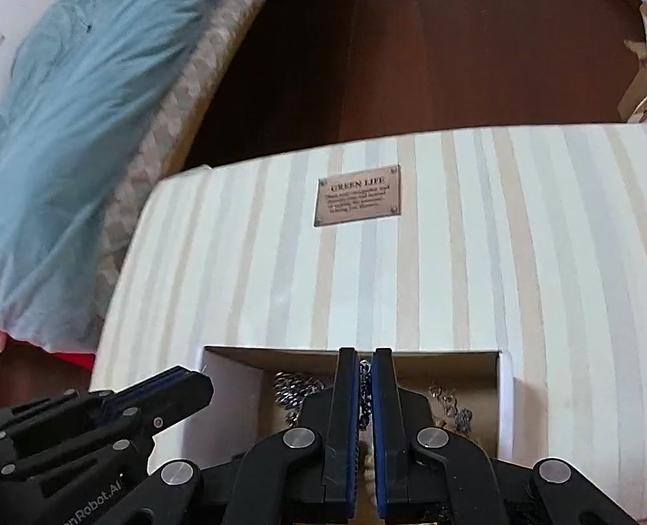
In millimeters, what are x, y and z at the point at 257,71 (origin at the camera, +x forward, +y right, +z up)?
(1363, -266, 726)

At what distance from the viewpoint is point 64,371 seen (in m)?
1.099

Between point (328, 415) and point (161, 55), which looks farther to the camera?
point (161, 55)

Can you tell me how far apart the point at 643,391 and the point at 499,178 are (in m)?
0.186

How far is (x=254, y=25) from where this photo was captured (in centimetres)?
159.4

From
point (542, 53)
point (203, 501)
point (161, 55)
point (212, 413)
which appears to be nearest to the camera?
point (203, 501)

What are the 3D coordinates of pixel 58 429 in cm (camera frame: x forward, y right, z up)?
(14.3, -12.8, -7.8)

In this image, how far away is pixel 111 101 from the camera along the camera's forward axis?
47.2 cm

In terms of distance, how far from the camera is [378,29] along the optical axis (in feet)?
3.882

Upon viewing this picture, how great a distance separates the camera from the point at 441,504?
61 millimetres

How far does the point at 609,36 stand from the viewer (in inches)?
30.82

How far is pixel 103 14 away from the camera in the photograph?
1213 millimetres

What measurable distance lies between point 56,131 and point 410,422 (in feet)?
1.832

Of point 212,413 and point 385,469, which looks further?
point 212,413

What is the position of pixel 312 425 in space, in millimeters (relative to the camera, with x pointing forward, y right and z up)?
(88, -3, -39)

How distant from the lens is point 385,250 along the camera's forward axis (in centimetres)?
28.9

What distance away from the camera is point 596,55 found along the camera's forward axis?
2.557 ft

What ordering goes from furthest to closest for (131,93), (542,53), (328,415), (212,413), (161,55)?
(542,53) → (161,55) → (131,93) → (212,413) → (328,415)

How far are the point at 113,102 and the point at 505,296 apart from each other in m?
0.545

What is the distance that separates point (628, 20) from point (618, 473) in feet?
4.373

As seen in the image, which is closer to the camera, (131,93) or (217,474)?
(217,474)

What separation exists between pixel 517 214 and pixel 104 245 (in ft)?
1.625

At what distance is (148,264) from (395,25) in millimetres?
1187
